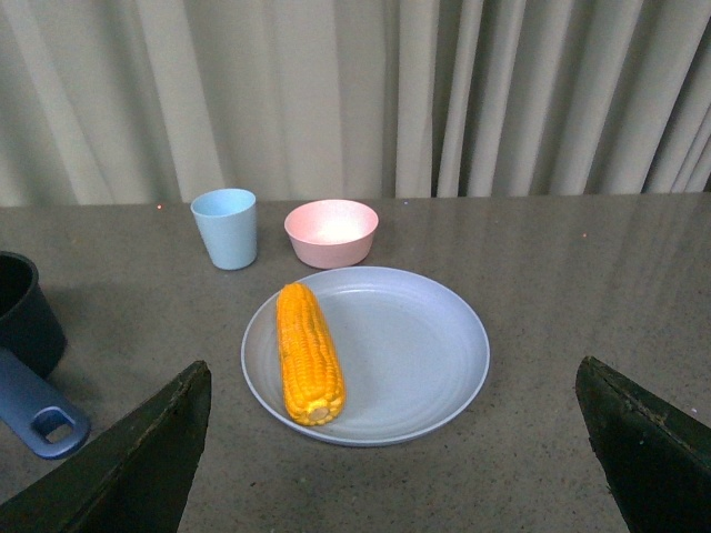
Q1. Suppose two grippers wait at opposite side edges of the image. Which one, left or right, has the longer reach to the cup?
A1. right

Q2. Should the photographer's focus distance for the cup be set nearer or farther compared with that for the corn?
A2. farther

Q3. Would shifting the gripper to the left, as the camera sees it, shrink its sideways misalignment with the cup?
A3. yes

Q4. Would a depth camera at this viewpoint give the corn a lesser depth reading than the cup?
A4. yes

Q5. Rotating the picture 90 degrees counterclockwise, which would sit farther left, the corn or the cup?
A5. the cup

